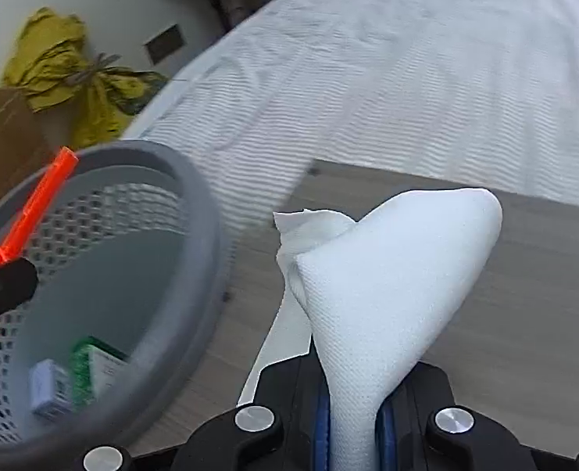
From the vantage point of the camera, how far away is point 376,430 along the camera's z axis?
0.299 ft

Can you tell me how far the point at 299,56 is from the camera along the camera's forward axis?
24.86 inches

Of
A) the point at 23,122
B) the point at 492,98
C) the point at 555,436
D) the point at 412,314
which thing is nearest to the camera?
the point at 412,314

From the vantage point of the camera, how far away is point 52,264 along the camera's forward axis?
423 millimetres

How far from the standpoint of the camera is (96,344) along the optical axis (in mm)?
424

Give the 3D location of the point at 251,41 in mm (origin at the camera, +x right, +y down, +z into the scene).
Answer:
(-65, -303, 717)

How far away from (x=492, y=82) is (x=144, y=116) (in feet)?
1.604

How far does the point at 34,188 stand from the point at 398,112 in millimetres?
372

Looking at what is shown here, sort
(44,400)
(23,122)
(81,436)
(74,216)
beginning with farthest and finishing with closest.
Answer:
(23,122) > (74,216) > (44,400) > (81,436)

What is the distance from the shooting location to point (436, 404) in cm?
8.8

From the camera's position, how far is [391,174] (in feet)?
0.985

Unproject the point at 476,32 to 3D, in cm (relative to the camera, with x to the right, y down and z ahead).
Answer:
(24.8, -27.6, 57.5)

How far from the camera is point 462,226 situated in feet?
0.386

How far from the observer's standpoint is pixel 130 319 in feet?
1.613

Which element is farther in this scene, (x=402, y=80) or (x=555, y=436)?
(x=402, y=80)

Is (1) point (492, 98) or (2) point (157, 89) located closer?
(1) point (492, 98)

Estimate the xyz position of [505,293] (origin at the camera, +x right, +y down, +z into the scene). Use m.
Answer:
(0.106, 0.029, 0.220)

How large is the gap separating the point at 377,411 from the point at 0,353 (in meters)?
0.398

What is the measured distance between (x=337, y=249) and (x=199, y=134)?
0.488m

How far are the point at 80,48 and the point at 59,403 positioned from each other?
118.6 centimetres

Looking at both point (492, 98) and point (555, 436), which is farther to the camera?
point (492, 98)

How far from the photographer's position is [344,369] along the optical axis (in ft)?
0.313

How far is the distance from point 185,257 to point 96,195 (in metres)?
0.187
